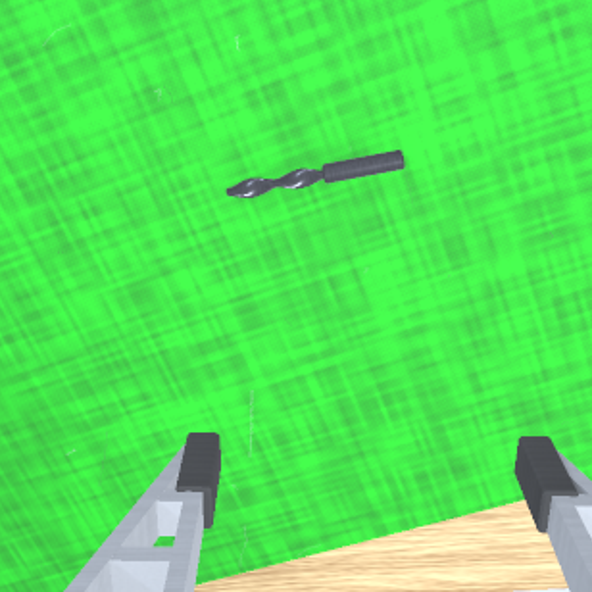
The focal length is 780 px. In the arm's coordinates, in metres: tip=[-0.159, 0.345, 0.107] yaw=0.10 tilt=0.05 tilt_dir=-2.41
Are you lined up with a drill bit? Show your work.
Drill bit: pixel (325, 172)
Going straight down, the gripper lands at: (350, 176)
Error right in the picture ≈ -0.012 m
Error up in the picture ≈ 0.004 m
Picture right, in the arm's axes = (cos(yaw), sin(yaw)) = (cos(0.10), sin(0.10)) = (0.995, 0.100)
Picture up, in the arm's axes = (-sin(yaw), cos(yaw)) = (-0.100, 0.995)
Move = error right · picture right + error up · picture up = -0.012 · (0.995, 0.100) + 0.004 · (-0.100, 0.995) = (-0.012, 0.003) m
Goal = tip + move = (-0.159, 0.345) + (-0.012, 0.003) = (-0.171, 0.348) m
Distance to move = √((-0.012)² + 0.003²) = 0.012 m
Lined up (within 0.02 m)? 0.012 < 0.02, so yes
